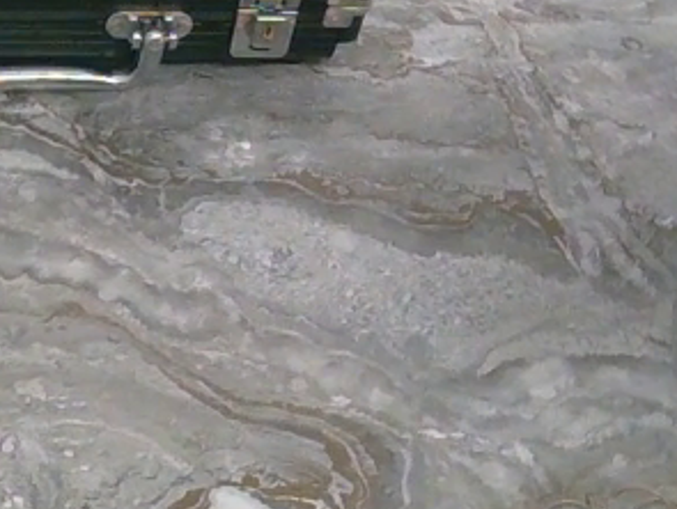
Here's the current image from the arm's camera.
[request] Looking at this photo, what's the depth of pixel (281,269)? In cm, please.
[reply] Somewhere near 34.2 centimeters.
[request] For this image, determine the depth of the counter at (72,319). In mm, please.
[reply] The camera is 301 millimeters from the counter at (72,319).
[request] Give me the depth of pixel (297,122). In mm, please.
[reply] 402 millimeters, roughly.
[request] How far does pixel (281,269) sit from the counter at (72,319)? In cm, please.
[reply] approx 8.2 centimeters
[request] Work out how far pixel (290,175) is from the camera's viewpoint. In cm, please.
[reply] Approximately 37.8 centimeters.
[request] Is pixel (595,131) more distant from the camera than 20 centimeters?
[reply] Yes.
